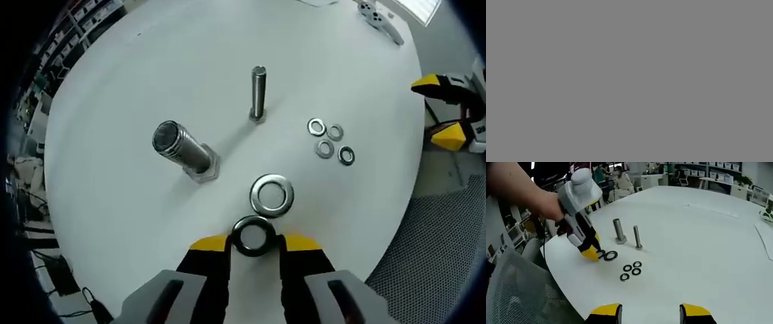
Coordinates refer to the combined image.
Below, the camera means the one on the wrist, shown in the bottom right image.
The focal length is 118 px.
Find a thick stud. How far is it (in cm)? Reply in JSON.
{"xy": [619, 230], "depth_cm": 30.6}
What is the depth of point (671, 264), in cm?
24.3
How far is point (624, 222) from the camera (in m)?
0.43
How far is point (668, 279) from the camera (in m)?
0.21
